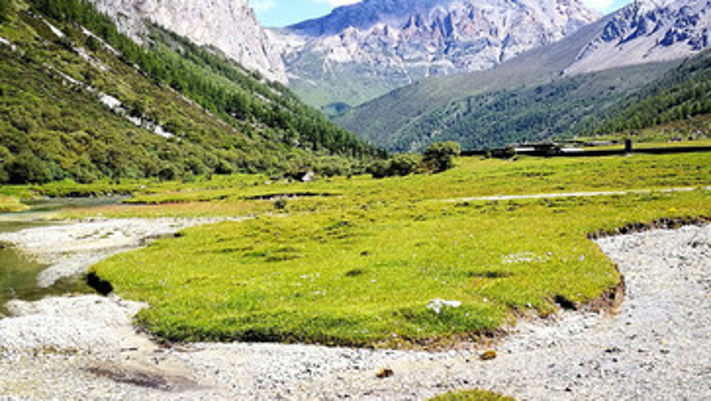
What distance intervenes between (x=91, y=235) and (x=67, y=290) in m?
30.1

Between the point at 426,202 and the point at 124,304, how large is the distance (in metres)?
49.5

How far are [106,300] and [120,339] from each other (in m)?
8.70

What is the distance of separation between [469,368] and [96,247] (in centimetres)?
4805

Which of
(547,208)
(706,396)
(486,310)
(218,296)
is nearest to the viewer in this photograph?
(706,396)

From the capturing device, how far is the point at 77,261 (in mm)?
51161

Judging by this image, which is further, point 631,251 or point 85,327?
point 631,251

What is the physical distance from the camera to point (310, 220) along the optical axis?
64933 millimetres

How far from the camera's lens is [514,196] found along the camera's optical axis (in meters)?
77.3

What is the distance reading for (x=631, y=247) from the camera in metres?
43.0

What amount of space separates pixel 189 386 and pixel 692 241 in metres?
39.2

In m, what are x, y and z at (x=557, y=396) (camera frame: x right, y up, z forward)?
(6.47, -6.24, 18.00)

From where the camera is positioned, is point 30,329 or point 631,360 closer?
point 631,360

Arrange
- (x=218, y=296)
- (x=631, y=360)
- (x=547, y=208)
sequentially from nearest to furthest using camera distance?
(x=631, y=360), (x=218, y=296), (x=547, y=208)

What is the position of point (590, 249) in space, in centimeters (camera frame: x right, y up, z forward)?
(1619, -336, 3820)

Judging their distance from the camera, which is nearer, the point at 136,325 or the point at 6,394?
the point at 6,394

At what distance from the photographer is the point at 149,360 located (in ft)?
80.4

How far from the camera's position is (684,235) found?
46.3 metres

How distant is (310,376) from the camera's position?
21.3 m

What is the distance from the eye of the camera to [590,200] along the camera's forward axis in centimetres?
6545

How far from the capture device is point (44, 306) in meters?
34.7

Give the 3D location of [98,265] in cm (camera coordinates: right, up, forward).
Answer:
(-1959, -494, 4566)

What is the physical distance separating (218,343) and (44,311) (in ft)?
43.2
